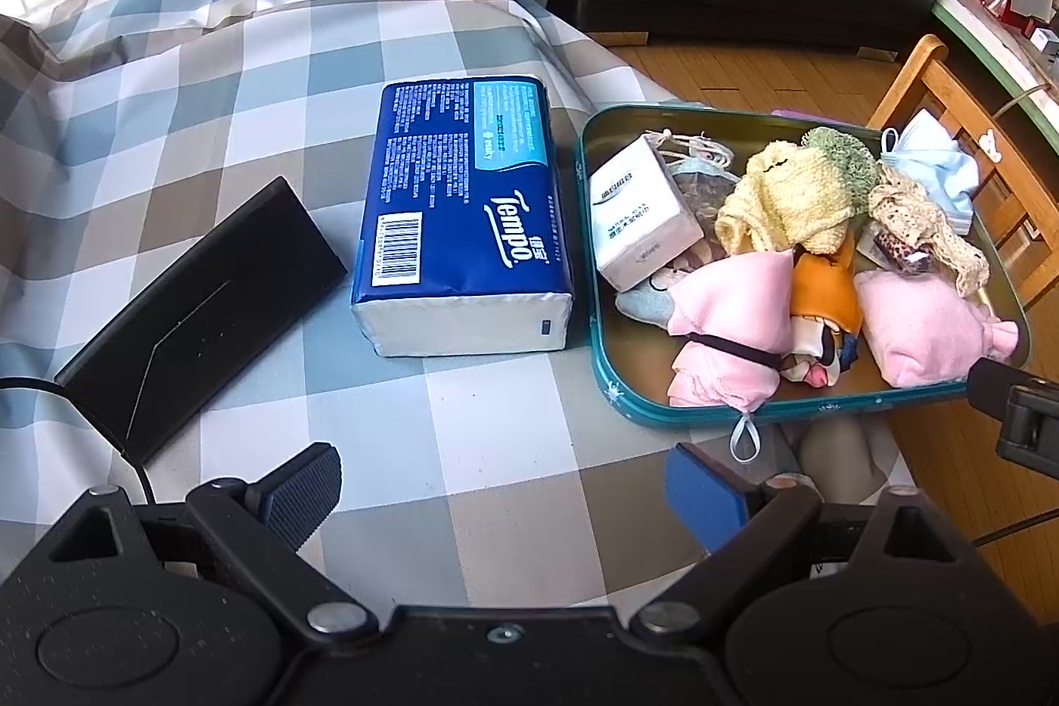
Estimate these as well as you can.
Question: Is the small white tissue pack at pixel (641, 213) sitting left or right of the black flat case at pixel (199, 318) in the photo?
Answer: Right.

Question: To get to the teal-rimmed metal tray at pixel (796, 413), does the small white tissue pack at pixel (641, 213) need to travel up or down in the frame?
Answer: Down.

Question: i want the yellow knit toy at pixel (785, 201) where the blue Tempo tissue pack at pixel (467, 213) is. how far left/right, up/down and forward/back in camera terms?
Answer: 0.161 meters left; 0.011 meters down; 0.002 meters back.

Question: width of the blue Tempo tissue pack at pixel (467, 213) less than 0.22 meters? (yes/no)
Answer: Yes.

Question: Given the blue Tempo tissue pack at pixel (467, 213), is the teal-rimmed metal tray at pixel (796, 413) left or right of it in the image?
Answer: Right.

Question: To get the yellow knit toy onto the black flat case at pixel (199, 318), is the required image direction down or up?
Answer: Down.

